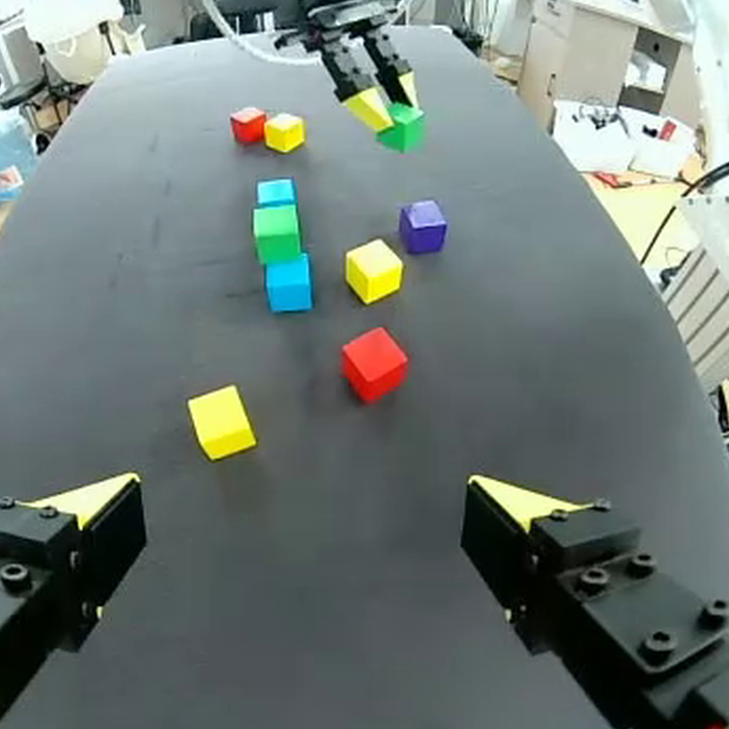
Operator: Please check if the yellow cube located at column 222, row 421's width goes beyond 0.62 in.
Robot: Yes
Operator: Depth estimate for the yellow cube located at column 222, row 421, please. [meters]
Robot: 0.25 m, roughly.
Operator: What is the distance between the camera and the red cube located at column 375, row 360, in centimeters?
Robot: It's 27 cm away.
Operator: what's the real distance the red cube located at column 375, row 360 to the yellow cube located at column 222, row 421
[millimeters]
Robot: I get 98 mm.
